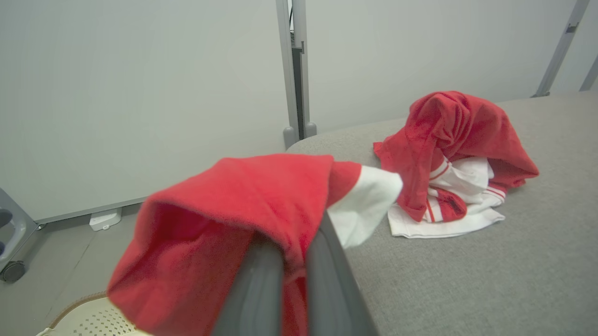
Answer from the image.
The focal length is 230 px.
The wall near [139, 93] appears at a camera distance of 621 millimetres.
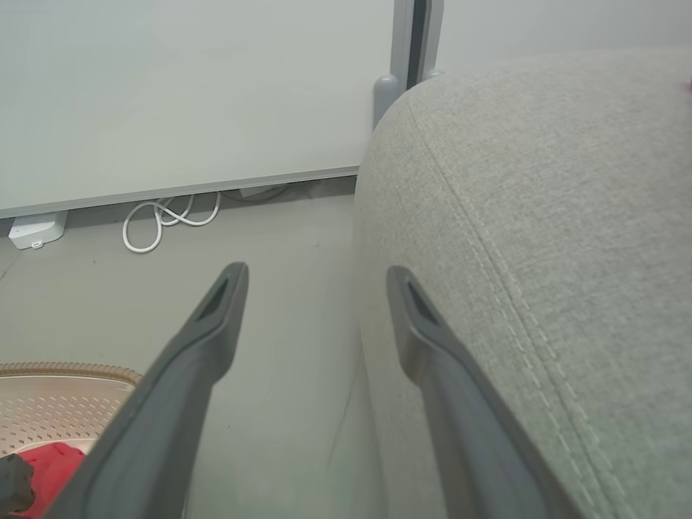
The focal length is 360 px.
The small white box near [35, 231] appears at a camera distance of 651 millimetres.
